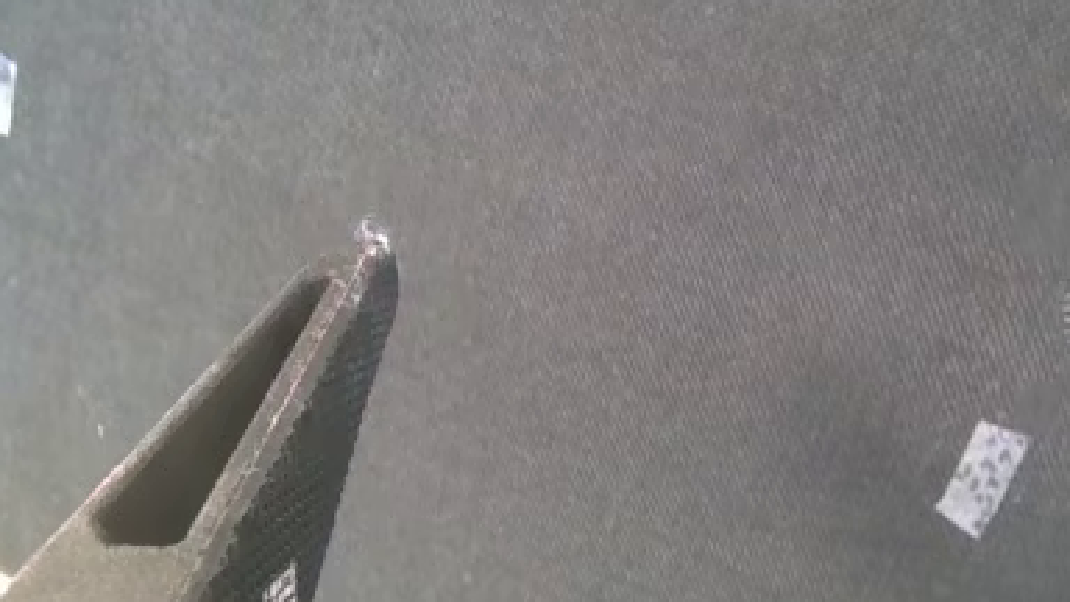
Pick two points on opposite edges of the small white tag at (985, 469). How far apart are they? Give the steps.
Physical size ≈ 2.8 cm
Opposite edges: (957, 525), (1005, 430)
Apparent size = √((1005 - 957)² + (525 - 430)²) = 106 px
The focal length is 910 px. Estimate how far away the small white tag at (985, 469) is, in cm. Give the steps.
Distance from the camera = focal length × physical size / apparent size = 910 × 2.8 / 106 = 24.0 cm
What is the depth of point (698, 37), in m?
0.222
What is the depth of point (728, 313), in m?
0.238
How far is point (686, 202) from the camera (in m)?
0.233
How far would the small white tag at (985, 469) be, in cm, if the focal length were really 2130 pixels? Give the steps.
Distance from the camera = focal length × physical size / apparent size = 2130 × 2.8 / 106 = 56.3 cm
